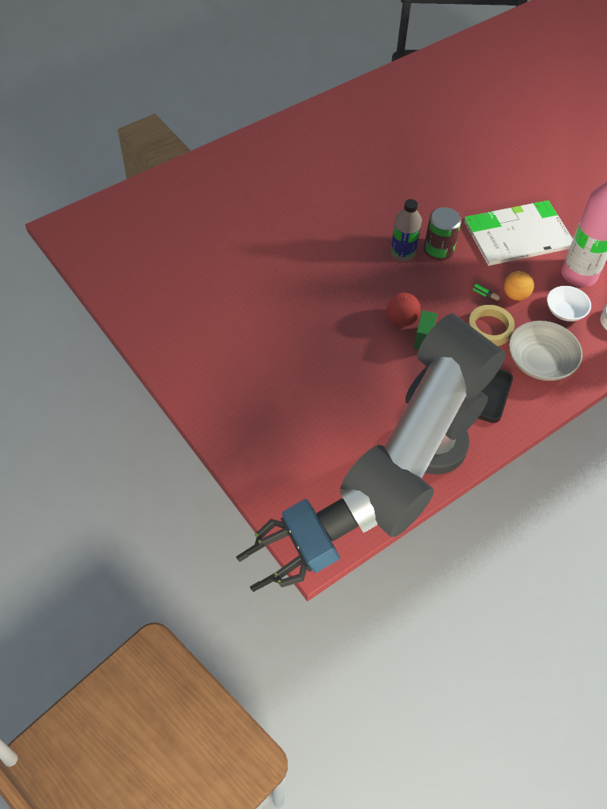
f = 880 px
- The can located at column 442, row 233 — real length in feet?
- Tip to tip, the can located at column 442, row 233 measures about 0.4 ft.
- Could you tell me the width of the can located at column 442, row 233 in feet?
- The estimated width of the can located at column 442, row 233 is 0.2 ft.
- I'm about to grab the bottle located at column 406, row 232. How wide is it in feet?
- The bottle located at column 406, row 232 has a width of 0.2 ft.
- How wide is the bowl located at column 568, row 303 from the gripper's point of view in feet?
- From the image, the width of the bowl located at column 568, row 303 is estimated at 0.3 ft.
